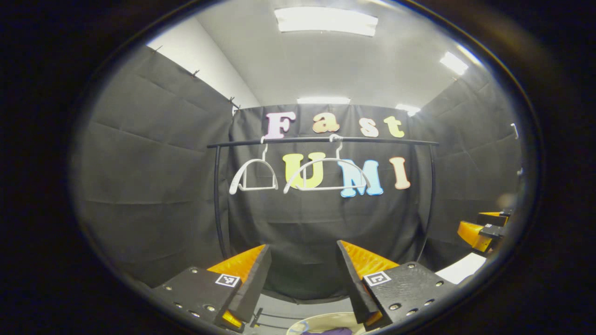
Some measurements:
- From the camera, how far is the surface at (321,241)? Answer in cm. A rough figure will do. Say it as you would aloud.
- Eighty centimetres
- Of the surface at (211,230) and the surface at (364,211), which has the smaller depth?
- The surface at (364,211)
- distance from camera to the surface at (389,125)? Answer in cm. A rough figure will do. Say it as you would aloud.
- One hundred two centimetres
- Is the surface at (309,107) less than 260 centimetres away from where the picture was taken? (Y/N)
- Y
- Tell me the distance from the camera to the surface at (264,117). Answer in cm. A rough figure will do. Say it as you would aloud.
- One hundred thirty-four centimetres
- Estimate depth: the surface at (219,138). Answer in cm. A rough figure will do. Say it as you would aloud.
- One hundred twenty-four centimetres
- How far is the surface at (219,138) away from the surface at (364,211)? Answer in cm. A rough figure will do. Say it as you would aloud.
- One hundred thirty-eight centimetres
